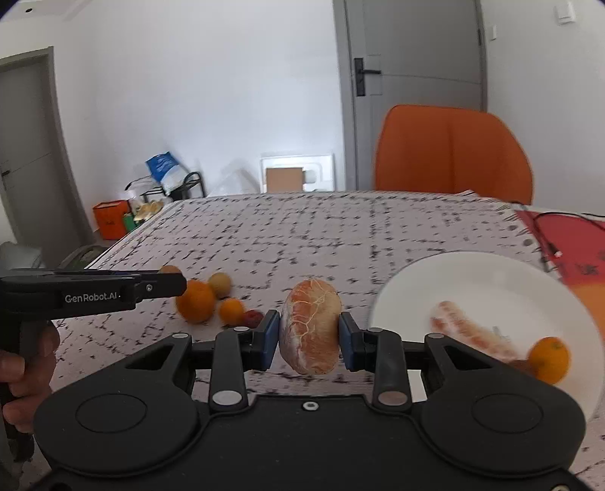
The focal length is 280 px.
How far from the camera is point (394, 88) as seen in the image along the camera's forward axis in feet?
4.490

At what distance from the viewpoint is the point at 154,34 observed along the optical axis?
4.387 ft

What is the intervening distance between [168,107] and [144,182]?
58.7 centimetres

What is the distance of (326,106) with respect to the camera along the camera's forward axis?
1512 millimetres

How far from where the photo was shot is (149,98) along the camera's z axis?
63.38 inches

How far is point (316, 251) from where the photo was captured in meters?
0.341

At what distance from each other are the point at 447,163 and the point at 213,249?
639 millimetres

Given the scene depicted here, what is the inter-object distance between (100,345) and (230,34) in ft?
6.059

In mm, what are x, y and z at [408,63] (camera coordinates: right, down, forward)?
(547, -1049, 1272)

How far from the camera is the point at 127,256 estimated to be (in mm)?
380

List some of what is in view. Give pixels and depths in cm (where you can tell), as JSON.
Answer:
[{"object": "peeled citrus segment", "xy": [310, 327], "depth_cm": 12.4}, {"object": "yellowish fruit", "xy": [219, 284], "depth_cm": 27.7}, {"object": "white plate", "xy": [492, 287], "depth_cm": 22.9}, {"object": "small orange", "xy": [548, 359]}]

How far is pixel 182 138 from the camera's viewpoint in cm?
175.0

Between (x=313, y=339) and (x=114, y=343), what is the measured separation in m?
0.238

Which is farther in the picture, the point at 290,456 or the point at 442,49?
the point at 442,49

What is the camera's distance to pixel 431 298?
0.232 m

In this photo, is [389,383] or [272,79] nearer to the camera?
[389,383]

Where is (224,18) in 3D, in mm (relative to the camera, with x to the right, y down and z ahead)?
(-549, -1458, 1274)

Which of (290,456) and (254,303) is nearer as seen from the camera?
(290,456)
